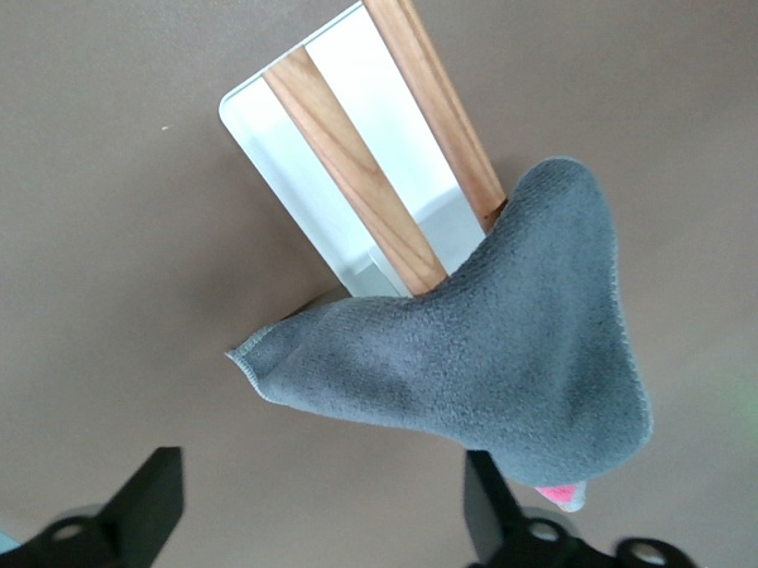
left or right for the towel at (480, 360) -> right
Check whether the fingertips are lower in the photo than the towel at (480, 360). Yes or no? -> Yes.
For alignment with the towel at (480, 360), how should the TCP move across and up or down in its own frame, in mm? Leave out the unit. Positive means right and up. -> (54, 31)
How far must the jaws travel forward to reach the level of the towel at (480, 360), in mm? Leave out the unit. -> 12
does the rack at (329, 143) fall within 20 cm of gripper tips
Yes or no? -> Yes.
